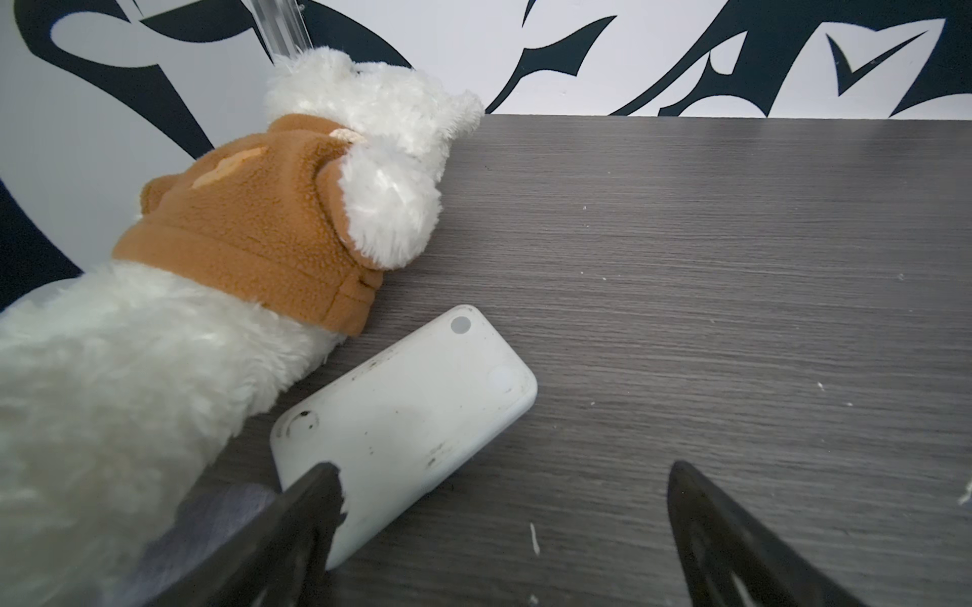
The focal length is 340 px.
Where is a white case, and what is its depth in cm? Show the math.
Pixel: (403, 418)
Edges: (350, 372), (439, 482)
Size in the image = √((439 − 350)² + (482 − 372)²) = 141 px
Actual size ≈ 6.3 cm
Distance = focal length × actual size / size in the image = 340 × 6.3 / 141 = 15.2 cm
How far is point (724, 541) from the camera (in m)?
0.072
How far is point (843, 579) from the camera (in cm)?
12.6
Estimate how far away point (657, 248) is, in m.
0.244
